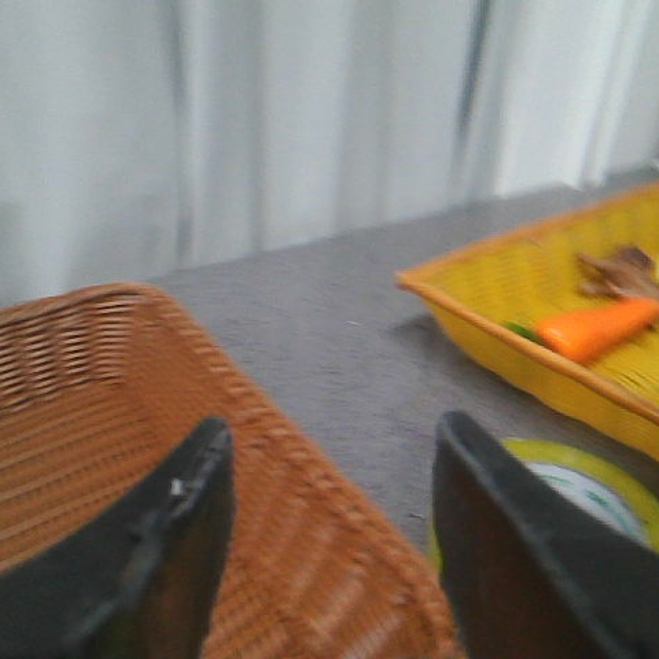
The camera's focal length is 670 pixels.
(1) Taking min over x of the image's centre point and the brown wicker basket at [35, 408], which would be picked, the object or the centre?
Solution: The object.
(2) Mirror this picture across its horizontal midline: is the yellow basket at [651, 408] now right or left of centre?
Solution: Right.
